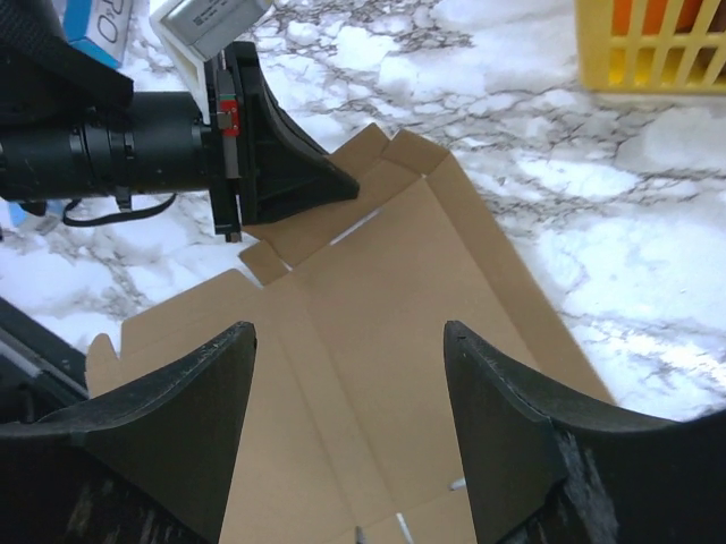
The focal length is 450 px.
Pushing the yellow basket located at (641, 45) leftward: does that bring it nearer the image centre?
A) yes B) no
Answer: A
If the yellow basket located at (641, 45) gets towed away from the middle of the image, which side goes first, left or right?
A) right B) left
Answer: A
